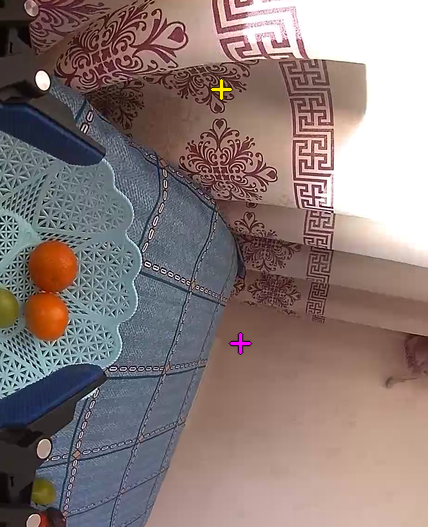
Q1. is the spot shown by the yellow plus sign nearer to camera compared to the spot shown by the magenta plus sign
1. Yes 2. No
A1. 1.

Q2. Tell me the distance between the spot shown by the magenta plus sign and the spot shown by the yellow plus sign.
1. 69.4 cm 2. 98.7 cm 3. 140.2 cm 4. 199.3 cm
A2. 2.

